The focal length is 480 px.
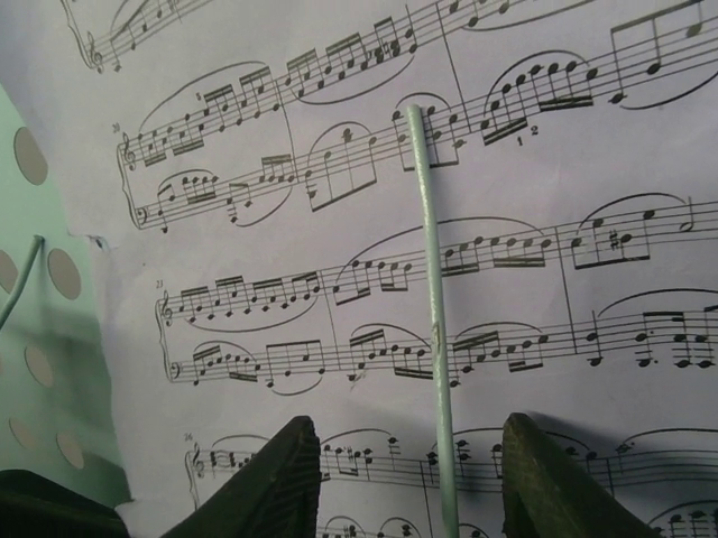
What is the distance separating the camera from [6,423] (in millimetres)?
259

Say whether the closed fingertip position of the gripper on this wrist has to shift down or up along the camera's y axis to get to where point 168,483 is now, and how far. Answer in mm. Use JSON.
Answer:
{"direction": "down", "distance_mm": 33}

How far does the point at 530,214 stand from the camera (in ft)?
0.262

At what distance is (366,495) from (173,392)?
6.8 centimetres

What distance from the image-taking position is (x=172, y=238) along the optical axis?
0.440ft

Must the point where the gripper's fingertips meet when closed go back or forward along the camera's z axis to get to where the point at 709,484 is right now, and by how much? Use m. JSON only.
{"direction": "back", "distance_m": 0.022}

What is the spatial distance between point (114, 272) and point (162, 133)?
4.9 cm

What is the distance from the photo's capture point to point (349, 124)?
0.317 feet

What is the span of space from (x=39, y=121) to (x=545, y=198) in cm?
15.5

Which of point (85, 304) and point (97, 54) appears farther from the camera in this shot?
point (85, 304)

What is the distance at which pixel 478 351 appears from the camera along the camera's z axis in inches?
3.54

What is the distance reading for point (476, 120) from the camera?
0.082m

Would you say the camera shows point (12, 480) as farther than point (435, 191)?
Yes

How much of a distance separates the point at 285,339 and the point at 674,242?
8.5cm

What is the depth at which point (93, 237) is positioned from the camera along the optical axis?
0.508ft

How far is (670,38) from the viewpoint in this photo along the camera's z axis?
0.063m

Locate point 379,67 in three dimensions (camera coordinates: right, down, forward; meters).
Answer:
(0.004, -0.038, 0.090)

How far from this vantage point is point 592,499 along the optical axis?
5.8 cm

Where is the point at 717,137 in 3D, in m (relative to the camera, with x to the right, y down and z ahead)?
(0.050, -0.018, 0.062)

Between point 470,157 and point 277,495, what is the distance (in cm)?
6.3

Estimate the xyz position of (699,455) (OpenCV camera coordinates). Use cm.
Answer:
(5.5, 3.0, 7.2)

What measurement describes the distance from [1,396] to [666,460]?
0.946 feet

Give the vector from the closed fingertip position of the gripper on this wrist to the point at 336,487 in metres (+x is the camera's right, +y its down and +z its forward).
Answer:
(-0.017, 0.018, 0.022)

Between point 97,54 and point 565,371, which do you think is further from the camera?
point 97,54

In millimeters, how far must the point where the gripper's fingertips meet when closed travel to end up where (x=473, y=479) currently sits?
15

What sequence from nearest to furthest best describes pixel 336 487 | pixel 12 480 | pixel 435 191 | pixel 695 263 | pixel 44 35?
1. pixel 695 263
2. pixel 435 191
3. pixel 336 487
4. pixel 44 35
5. pixel 12 480

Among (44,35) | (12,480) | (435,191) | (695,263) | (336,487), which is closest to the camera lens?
(695,263)
